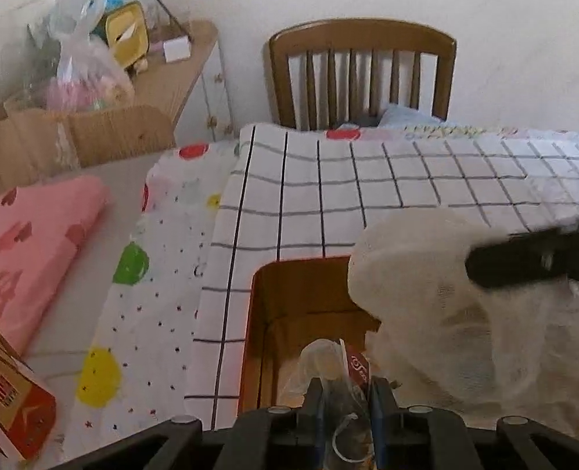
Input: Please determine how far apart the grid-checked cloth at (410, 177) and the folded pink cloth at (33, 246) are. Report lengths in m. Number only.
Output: 0.397
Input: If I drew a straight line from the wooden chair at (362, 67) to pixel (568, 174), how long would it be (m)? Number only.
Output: 0.730
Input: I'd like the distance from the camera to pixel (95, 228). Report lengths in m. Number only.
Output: 0.430
